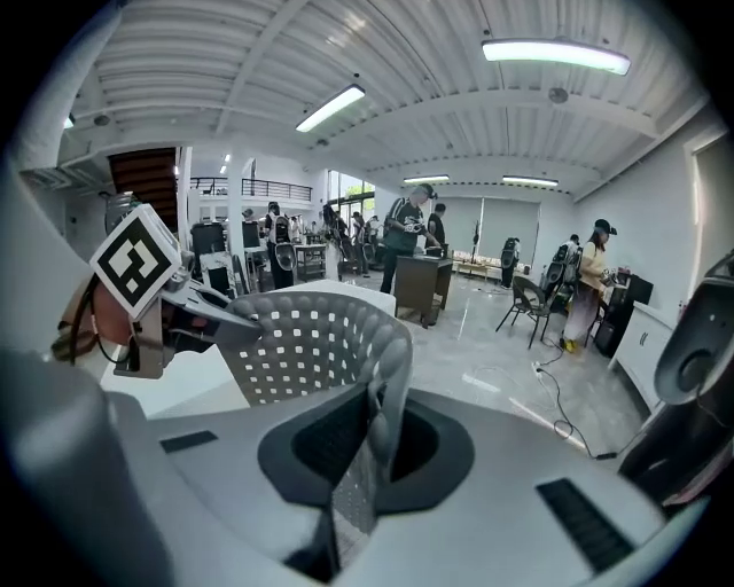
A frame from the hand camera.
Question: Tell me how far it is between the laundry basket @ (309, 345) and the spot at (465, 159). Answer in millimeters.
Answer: 4356 mm

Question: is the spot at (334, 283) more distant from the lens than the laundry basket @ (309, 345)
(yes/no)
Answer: yes

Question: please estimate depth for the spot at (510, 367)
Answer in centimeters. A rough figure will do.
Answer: 120 cm

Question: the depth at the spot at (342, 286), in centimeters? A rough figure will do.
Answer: 132 cm

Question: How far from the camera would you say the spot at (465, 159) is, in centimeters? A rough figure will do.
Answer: 278 cm

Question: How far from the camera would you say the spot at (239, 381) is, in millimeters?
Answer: 188 mm

